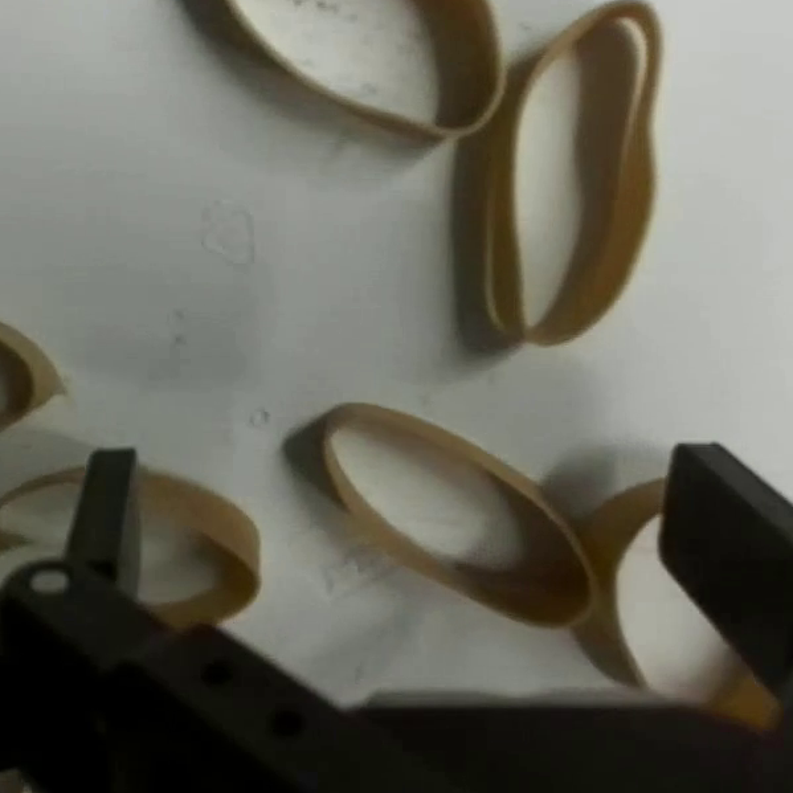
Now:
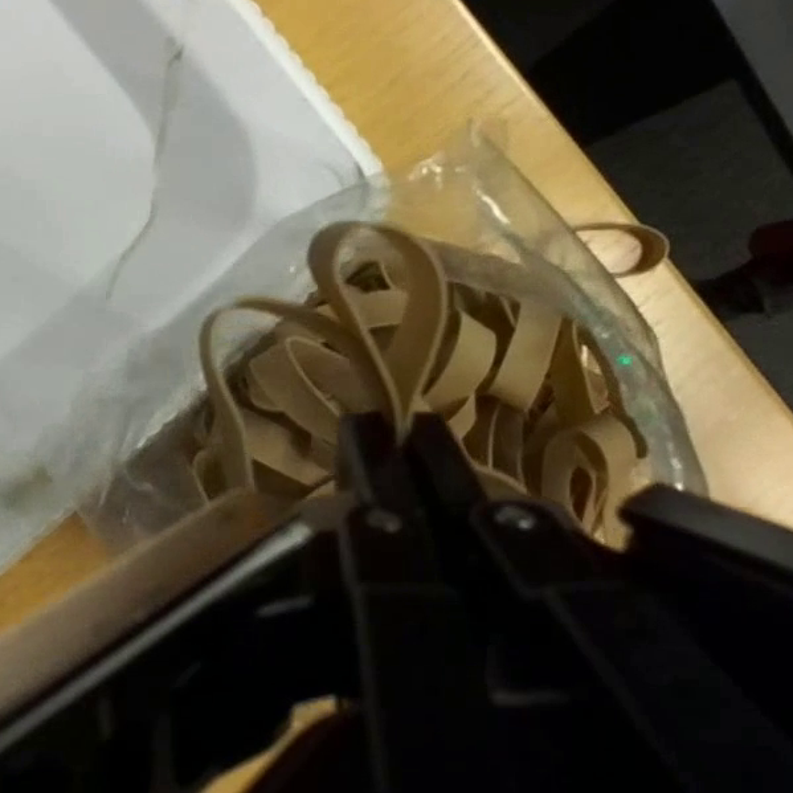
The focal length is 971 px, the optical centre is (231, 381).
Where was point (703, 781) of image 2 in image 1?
on the gripper
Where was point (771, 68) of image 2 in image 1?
out of view
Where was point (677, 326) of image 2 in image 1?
out of view
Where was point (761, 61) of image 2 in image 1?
out of view
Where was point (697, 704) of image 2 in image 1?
on the gripper
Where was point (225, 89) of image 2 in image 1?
out of view
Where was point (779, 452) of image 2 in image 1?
out of view
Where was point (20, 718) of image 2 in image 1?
on the gripper
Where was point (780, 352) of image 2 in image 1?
out of view
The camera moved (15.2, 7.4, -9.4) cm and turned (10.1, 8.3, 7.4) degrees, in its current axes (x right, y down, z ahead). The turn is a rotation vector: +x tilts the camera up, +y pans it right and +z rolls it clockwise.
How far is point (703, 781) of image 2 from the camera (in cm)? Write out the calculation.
In image 1: it moves with the camera, so can't triangulate
Depth ≈ 7.3 cm
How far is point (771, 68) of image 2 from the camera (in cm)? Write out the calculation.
In image 1: out of view, so can't triangulate
Depth ≈ 44.1 cm
